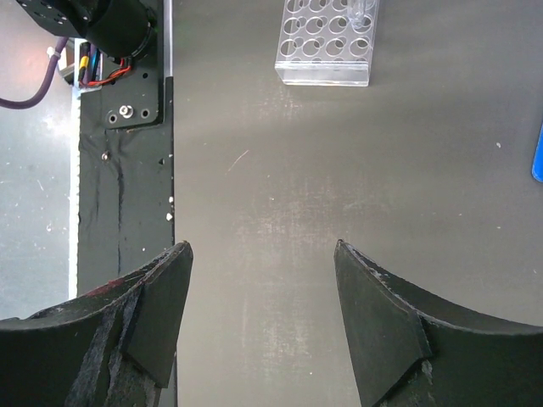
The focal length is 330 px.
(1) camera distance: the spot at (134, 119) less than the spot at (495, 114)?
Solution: no
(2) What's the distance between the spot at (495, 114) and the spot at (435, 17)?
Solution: Somewhere around 94 mm.
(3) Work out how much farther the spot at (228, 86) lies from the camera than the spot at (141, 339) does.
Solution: The gap is 232 mm.
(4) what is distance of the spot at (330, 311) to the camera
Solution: 281 mm.
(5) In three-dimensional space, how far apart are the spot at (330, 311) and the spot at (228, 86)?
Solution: It comes to 229 mm.
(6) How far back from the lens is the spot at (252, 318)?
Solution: I'd estimate 300 mm.
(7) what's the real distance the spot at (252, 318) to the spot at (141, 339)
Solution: 221 mm
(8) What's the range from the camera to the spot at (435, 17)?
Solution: Somewhere near 272 mm.
